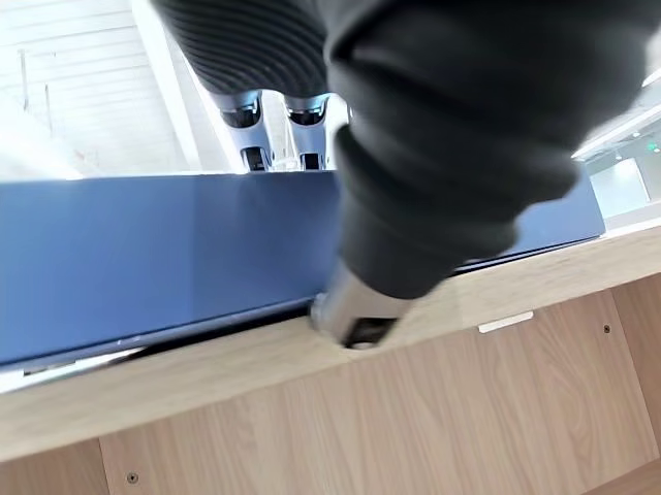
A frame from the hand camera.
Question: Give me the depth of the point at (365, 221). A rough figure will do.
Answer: 0.07 metres

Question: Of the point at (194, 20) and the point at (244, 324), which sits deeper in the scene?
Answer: the point at (244, 324)

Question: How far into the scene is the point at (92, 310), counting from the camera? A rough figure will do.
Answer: 0.08 metres

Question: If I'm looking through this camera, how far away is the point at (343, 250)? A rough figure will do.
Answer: 0.08 metres

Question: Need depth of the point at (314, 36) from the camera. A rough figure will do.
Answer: 0.07 metres

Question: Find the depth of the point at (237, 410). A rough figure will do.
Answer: 0.41 metres

